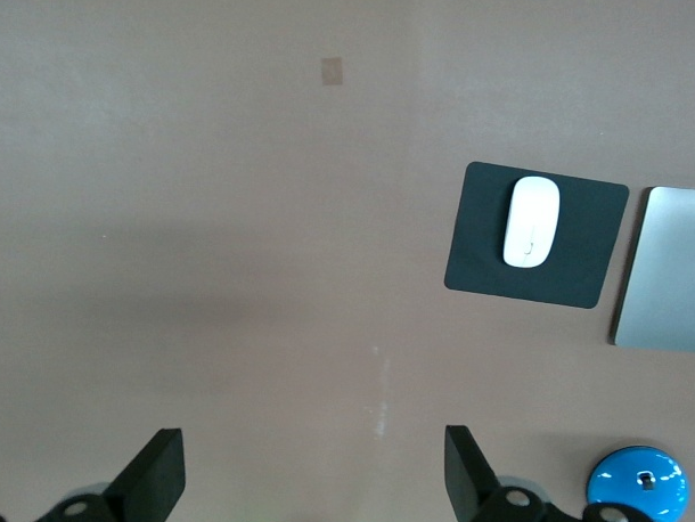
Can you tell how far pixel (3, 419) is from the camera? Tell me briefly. Close to 0.609 meters.
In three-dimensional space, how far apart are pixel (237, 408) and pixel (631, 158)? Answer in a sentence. The distance is about 0.606 meters.
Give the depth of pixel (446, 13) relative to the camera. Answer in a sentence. Pixel (446, 13) sits about 0.505 meters away.
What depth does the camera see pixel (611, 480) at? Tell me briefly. Roughly 0.618 meters.
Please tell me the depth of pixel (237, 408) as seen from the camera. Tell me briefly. About 0.609 meters.
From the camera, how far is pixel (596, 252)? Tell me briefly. Roughly 0.569 meters.
